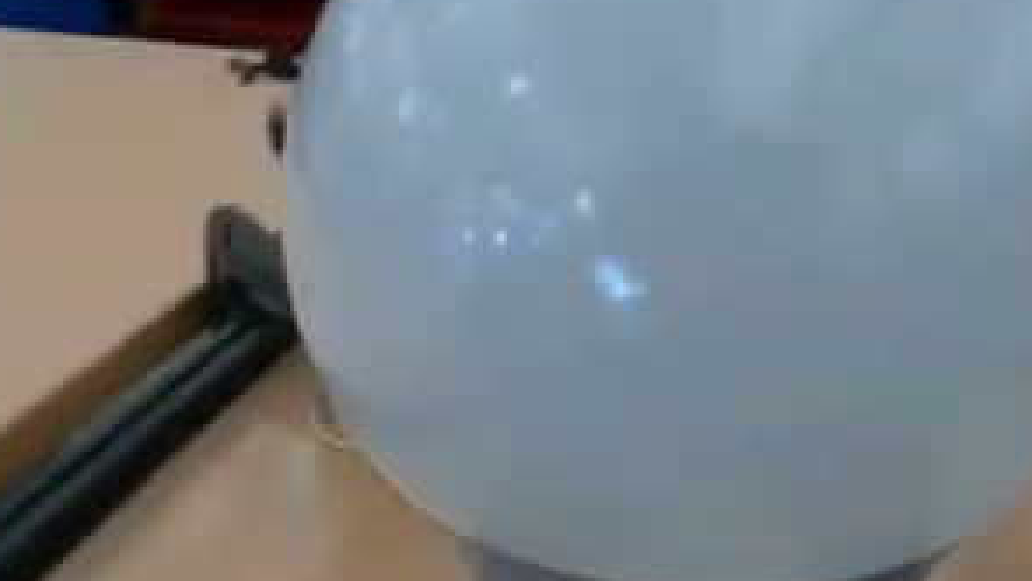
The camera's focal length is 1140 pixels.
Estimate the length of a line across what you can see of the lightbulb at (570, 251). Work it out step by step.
Actual size ≈ 4.9 cm
Edges: (303, 89), (999, 513)
Apparent size = √((999 - 303)² + (513 - 89)²) = 815 px
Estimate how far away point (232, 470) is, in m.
0.435
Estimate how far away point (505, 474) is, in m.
0.066
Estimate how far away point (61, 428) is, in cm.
46.8
